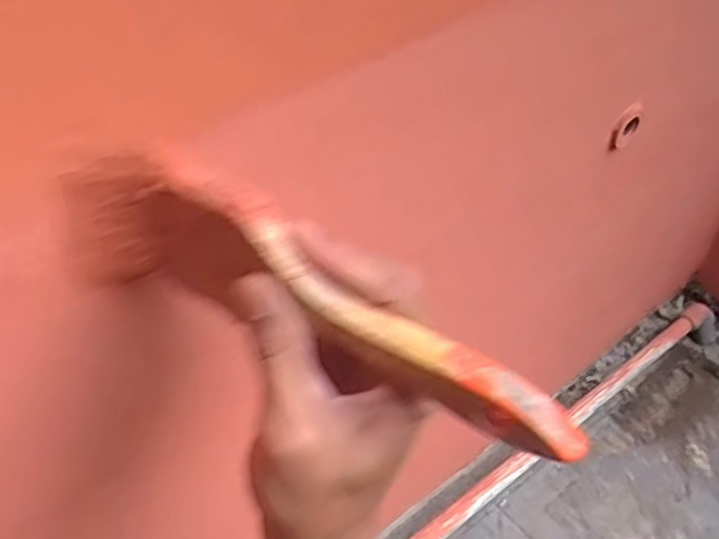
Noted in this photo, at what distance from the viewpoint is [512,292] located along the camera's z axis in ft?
4.360

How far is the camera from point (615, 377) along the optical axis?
93.4 centimetres

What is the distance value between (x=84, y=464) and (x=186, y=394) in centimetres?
5.9

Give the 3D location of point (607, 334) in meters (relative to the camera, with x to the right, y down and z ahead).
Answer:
(0.434, 0.113, 1.326)

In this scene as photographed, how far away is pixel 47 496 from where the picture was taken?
0.369m

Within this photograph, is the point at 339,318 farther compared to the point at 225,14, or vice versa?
the point at 225,14

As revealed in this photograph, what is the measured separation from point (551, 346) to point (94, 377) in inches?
44.58

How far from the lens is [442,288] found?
138.2 centimetres

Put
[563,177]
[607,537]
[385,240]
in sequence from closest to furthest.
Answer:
[607,537] → [563,177] → [385,240]

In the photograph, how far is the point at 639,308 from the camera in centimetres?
125.3

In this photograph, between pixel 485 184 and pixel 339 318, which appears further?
pixel 485 184

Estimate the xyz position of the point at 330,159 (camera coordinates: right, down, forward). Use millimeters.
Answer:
(-52, -194, 1341)

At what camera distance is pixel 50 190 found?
0.268 meters

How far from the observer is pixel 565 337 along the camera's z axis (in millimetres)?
1359

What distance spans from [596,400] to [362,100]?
0.584m

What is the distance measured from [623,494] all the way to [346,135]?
719 millimetres

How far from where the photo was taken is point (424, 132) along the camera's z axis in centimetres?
117.3

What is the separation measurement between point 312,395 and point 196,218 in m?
0.075

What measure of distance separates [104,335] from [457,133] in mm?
867

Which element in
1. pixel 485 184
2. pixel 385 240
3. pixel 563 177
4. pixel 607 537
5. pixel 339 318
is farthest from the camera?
pixel 385 240

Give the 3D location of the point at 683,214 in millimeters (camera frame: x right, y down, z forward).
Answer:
(442, -75, 1036)

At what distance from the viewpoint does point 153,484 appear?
419mm

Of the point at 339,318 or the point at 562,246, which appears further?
the point at 562,246
